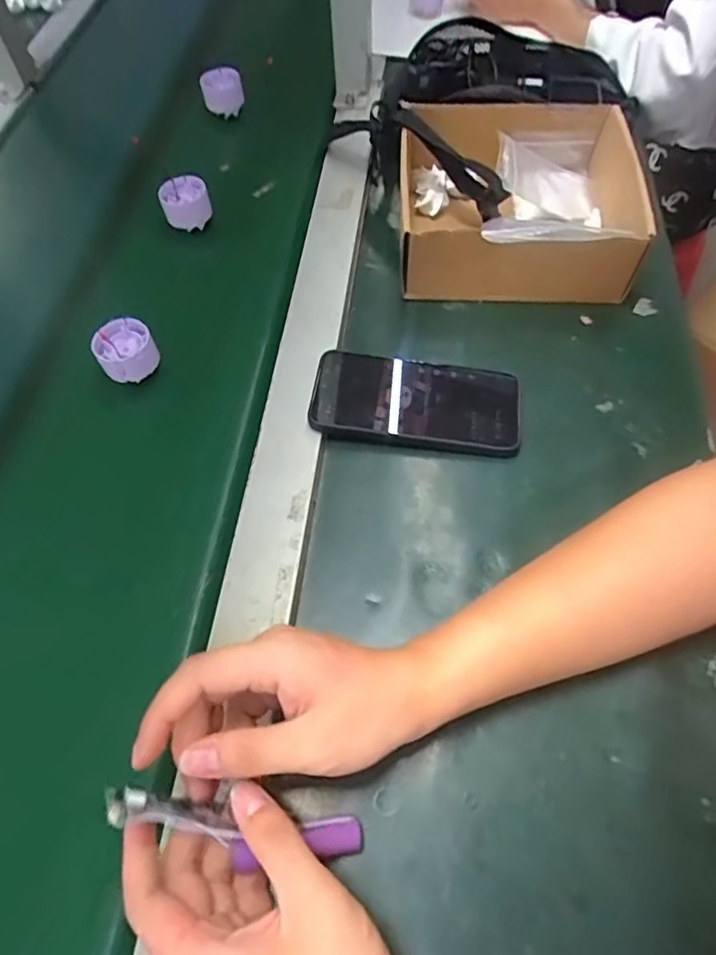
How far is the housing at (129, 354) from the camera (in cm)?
48.5
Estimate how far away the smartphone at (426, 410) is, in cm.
47.3
